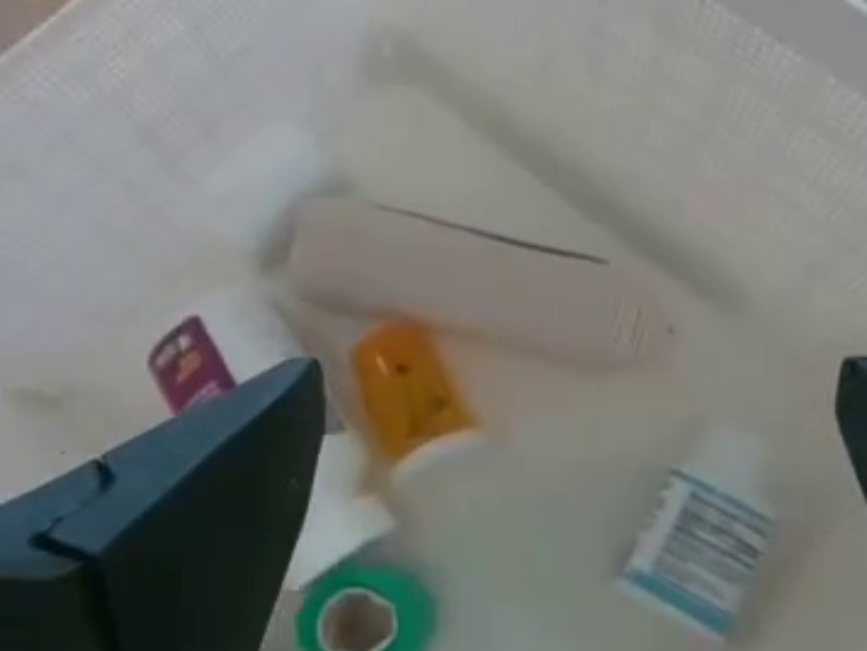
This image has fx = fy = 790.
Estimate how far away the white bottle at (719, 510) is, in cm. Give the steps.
Actual span ≈ 8.9 cm
Opposite edges: (670, 613), (755, 438)
Span in pixels = √((755 - 670)² + (613 - 438)²) = 195 px
Depth = focal length · actual span / span in pixels = 790 · 8.9 / 195 = 36.1 cm
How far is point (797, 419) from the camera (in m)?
0.380
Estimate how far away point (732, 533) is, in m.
0.356
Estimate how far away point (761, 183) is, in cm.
30.4
